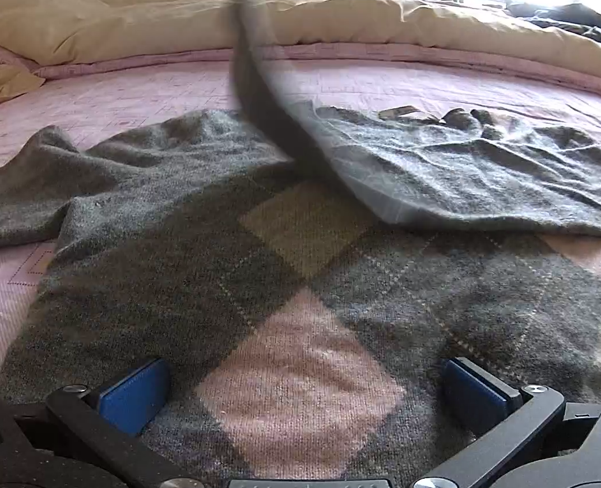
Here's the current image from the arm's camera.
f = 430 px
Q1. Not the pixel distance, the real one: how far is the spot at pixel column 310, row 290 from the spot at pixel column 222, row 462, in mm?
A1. My estimate is 77 millimetres.

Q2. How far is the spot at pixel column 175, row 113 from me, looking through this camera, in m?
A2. Estimated at 0.389 metres.

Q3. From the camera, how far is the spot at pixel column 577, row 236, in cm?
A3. It's about 20.4 centimetres away.

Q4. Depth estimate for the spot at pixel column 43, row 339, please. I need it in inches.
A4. Somewhere near 5.4 inches.

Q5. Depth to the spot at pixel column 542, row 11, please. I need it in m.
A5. It's about 0.978 metres away.

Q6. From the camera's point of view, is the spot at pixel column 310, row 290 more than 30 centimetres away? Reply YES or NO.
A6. NO.

